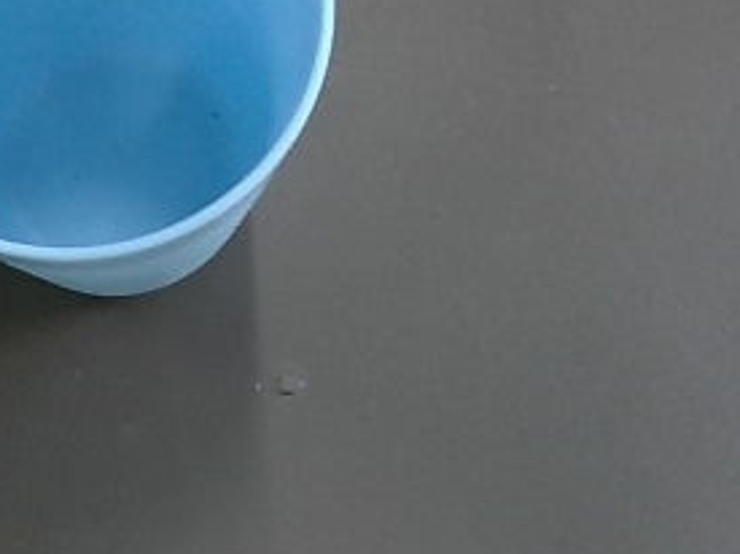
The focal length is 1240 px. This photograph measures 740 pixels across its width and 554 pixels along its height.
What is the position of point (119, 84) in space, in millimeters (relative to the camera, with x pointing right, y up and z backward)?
(-53, 41, -262)

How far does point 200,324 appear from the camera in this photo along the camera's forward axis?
258 millimetres

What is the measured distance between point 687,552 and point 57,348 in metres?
0.135

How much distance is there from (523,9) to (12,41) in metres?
0.110

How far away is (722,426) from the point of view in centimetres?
26.6

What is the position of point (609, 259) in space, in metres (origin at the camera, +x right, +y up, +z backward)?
(0.049, 0.003, -0.271)

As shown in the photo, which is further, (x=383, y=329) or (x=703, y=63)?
(x=703, y=63)

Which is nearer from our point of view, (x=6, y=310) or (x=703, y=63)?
(x=6, y=310)

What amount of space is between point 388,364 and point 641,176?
6.7 cm

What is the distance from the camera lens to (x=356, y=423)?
0.257 m

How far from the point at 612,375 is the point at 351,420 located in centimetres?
5.5

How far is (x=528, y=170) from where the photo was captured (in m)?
0.273

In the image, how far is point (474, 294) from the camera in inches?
10.47

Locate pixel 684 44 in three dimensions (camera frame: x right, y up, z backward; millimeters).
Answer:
(66, 49, -283)

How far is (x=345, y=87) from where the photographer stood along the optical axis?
27.3 cm

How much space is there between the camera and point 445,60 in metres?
0.276

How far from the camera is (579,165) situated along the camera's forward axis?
275 mm

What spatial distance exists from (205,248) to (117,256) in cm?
4.5

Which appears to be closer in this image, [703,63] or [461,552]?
[461,552]

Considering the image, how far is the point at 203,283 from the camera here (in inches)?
10.23
